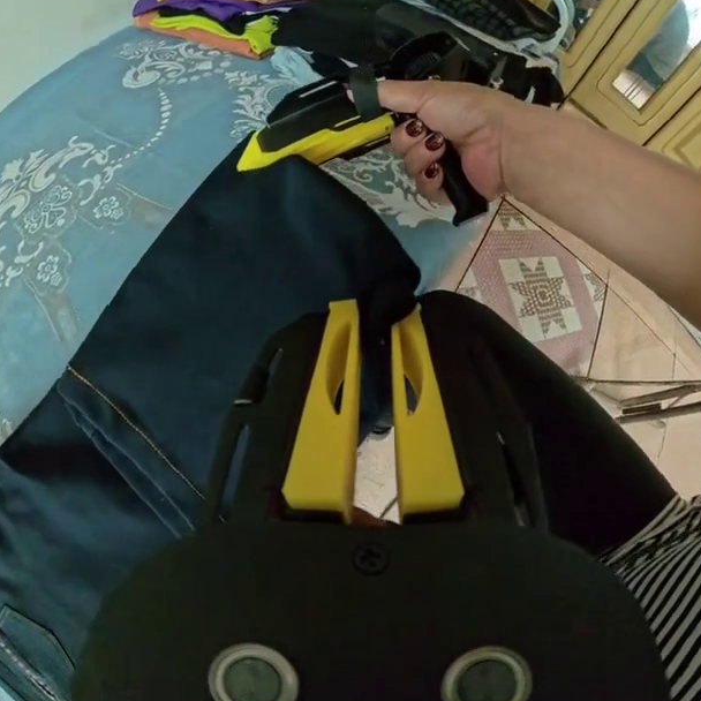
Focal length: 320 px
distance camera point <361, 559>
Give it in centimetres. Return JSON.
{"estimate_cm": 5.3}

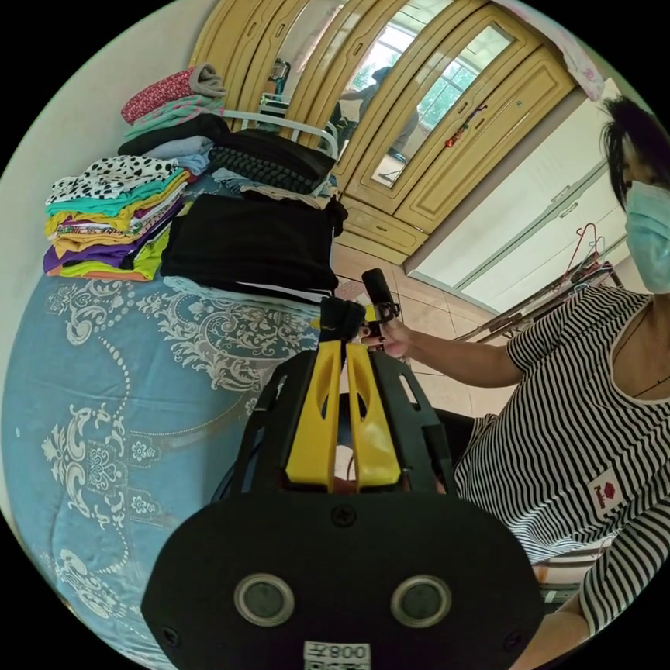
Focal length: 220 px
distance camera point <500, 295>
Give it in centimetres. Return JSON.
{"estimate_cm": 265.4}

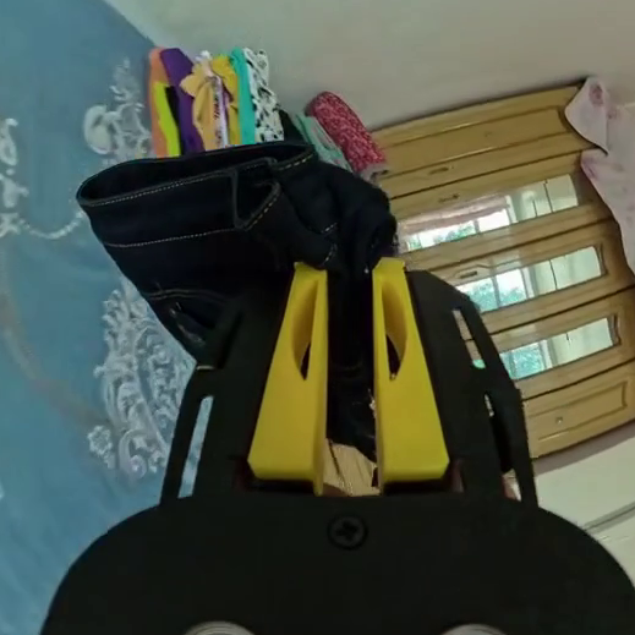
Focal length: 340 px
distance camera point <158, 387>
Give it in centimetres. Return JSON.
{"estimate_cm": 73.9}

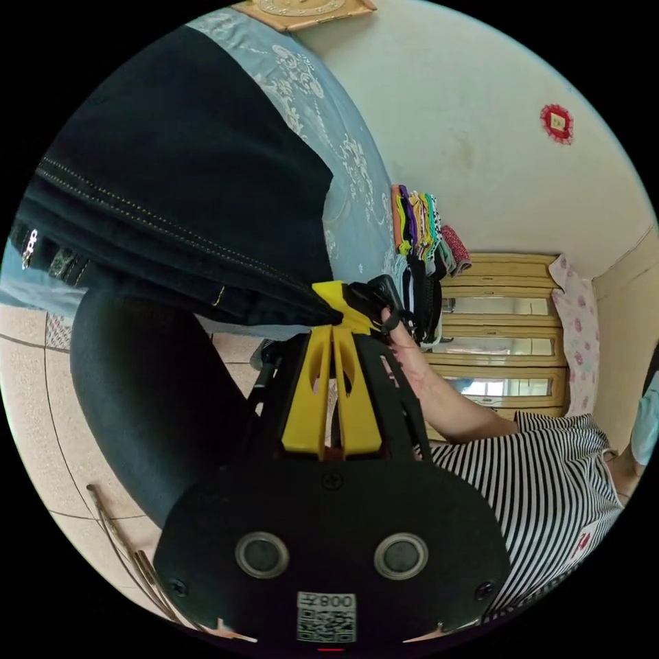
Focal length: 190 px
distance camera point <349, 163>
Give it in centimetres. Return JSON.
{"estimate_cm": 58.5}

